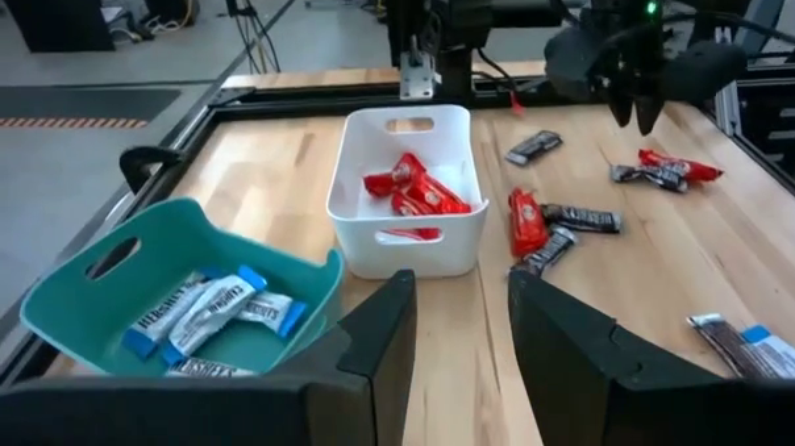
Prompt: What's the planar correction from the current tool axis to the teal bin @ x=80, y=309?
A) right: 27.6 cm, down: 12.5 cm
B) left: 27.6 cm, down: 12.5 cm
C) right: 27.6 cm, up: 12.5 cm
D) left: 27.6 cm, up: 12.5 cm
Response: B

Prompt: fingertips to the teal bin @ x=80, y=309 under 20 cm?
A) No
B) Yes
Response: A

